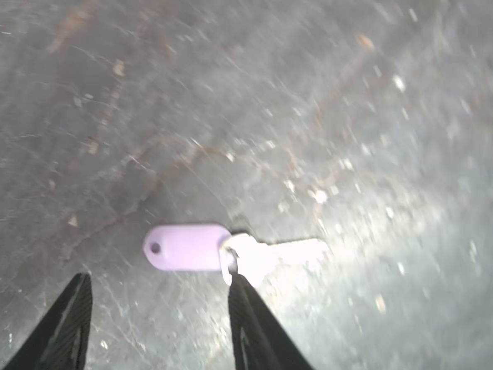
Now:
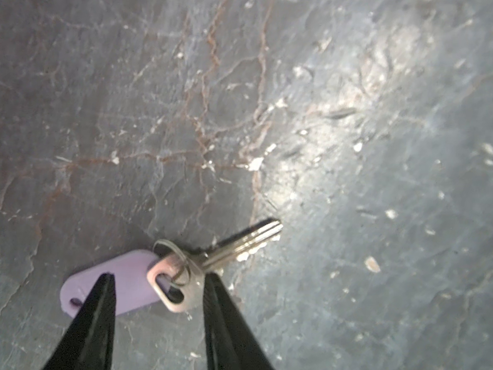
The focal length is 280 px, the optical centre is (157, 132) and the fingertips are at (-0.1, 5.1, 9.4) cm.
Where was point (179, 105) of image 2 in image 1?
[284, 139]
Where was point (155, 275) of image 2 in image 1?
[224, 247]
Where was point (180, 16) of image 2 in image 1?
[305, 91]
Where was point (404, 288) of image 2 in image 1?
[399, 332]
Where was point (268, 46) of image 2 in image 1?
[351, 128]
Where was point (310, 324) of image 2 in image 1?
[322, 338]
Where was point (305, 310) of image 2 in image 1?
[322, 323]
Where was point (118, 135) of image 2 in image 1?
[239, 143]
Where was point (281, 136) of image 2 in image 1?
[343, 186]
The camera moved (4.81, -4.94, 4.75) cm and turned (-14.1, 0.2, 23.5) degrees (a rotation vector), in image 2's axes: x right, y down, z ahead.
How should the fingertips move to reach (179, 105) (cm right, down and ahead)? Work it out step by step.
In image 1: (284, 139)
Lens distortion: small
Without the rotation = (284, 139) rotated by (14.1, -0.2, -23.5) degrees = (266, 17)
Shift in y = 17 - 105 = -88 px
Pixels from centre = 17 - 132 = -115 px
Depth = (focal length * move down - pixels from centre * move ahead) / shift = (280 * (-4.94) - (-115) * 4.75) / (-88) = (-1383.2 - (-546.25)) / (-88) = -836.95 / (-88) = 9.5 cm
Right of the camera = (x - centre x) * depth / focal length = (179 - 157) * 9.5 / 280 = 0.7 cm
Down from the camera = (y - centre y) * depth / focal length = (105 - 132) * 9.5 / 280 = -0.9 cm
From the fingertips = (right, down, depth) - fingertips = (0.7, -0.9, 9.5) - (-0.1, 5.1, 9.4) = (0.8, -6.0, 0.1) cm
Is that point where the fingertips would close? no
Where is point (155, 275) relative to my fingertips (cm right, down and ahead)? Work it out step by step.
In image 1: (224, 247)
Lens distortion: small
Without the rotation = (224, 247) rotated by (14.1, -0.2, -23.5) degrees = (244, 141)
Shift in y = 141 - 275 = -134 px
Pixels from centre = 141 - 132 = 9 px
Depth = (focal length * move down - pixels from centre * move ahead) / shift = (280 * (-4.94) - 9 * 4.75) / (-134) = (-1383.2 - 42.75) / (-134) = -1425.95 / (-134) = 10.6 cm
Right of the camera ≈ -0.1 cm
Down from the camera ≈ 5.1 cm
From the fingertips = (right, down, depth) - fingertips = (-0.1, 5.1, 10.6) - (-0.1, 5.1, 9.4) = (0.0, 0.0, 1.2) cm
Is that point where the fingertips would close? maybe
